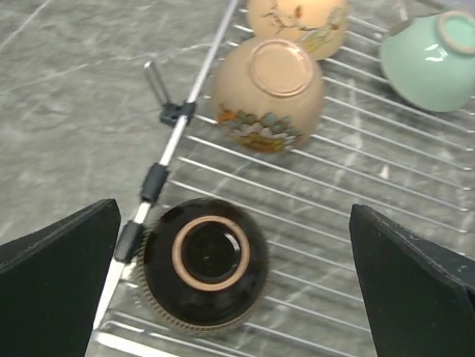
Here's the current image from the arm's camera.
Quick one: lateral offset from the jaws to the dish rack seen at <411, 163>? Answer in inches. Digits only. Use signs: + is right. 7.5
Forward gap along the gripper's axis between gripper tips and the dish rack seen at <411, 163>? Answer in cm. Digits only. 21.8
